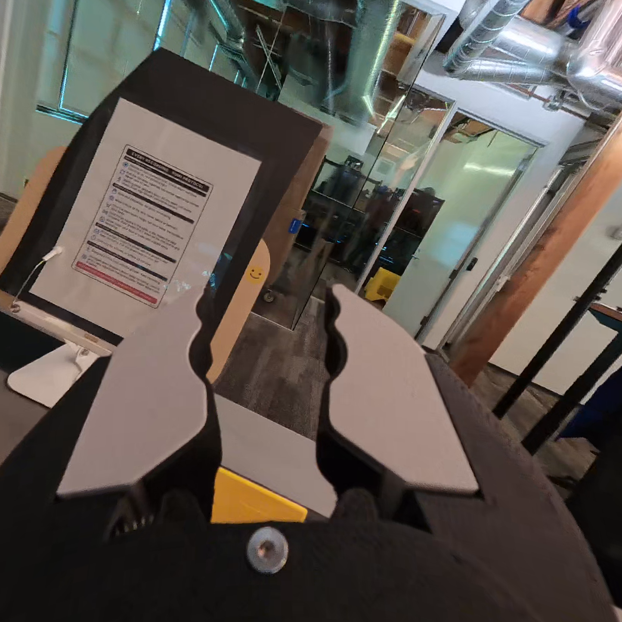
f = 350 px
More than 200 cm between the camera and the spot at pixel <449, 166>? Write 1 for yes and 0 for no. 1
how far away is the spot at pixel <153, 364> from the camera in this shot 8.6 cm
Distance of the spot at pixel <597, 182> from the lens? 250.7 cm
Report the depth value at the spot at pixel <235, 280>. 44.3 cm
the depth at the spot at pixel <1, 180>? 279.1 cm
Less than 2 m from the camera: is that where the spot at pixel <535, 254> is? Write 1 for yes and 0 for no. 0
